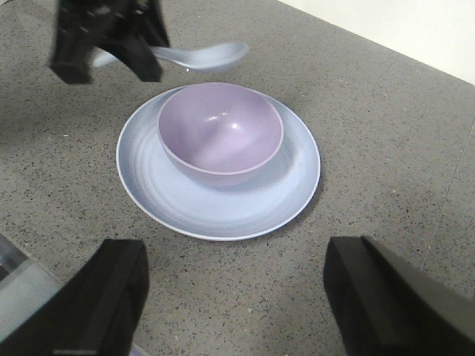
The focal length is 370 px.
<question>Does the lavender bowl near (221, 130) measure wider than 9.4cm across?</question>
<answer>yes</answer>
<question>How far is the spoon near (220, 57) from the lavender bowl near (221, 130)?</question>
<answer>Estimated: 12.2cm.</answer>
<question>How far does the camera sit from the lavender bowl near (221, 130)?</question>
<answer>Its depth is about 44.0cm.</answer>
<question>At what distance from the camera does the spoon near (220, 57) appear?</question>
<answer>The camera is 33.1cm from the spoon near (220, 57).</answer>
